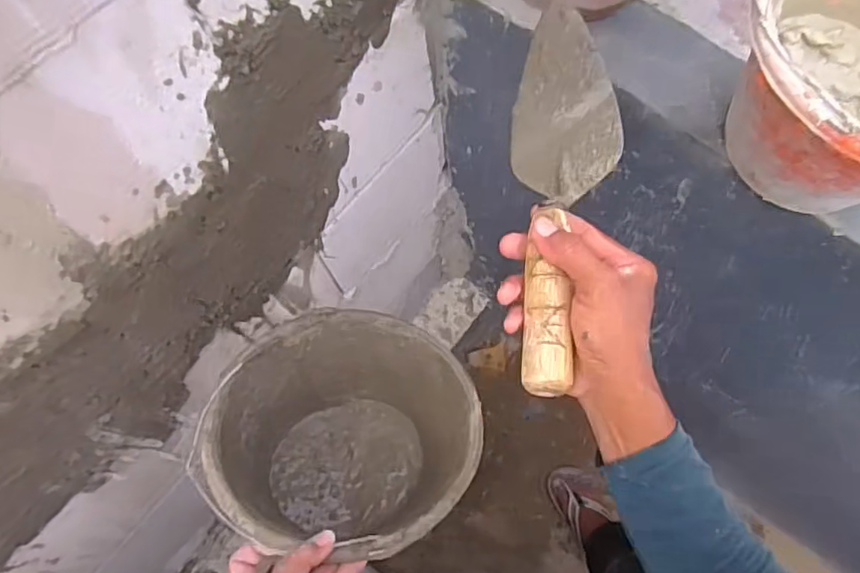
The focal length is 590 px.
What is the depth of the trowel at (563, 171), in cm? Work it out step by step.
Endpoints: (560, 5), (560, 397)
Real size ≈ 29.1 cm
Size in pixels = 397 − 5 = 392 px
Depth = focal length × real size ÷ size in pixels = 590 × 29.1 ÷ 392 = 43.8 cm
